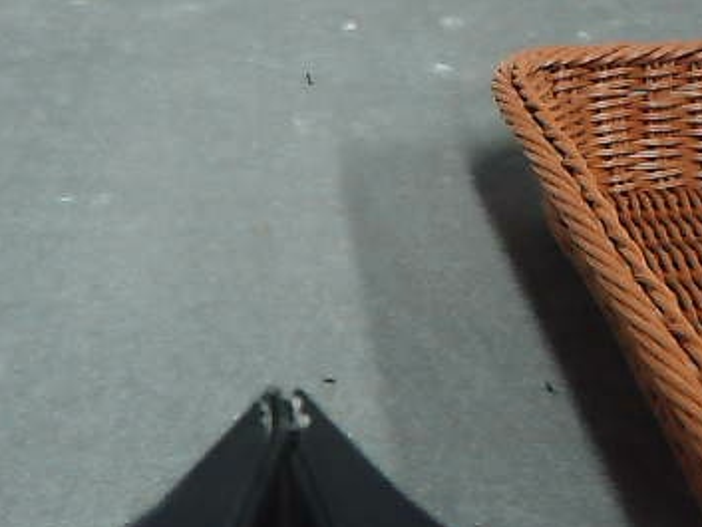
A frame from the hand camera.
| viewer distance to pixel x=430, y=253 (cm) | 36.8 |
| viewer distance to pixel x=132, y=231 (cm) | 37.4 |
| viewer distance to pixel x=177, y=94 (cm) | 48.5 |
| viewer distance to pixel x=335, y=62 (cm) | 52.2 |
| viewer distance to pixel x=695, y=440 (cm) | 21.6 |
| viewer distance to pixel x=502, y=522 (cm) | 26.2 |
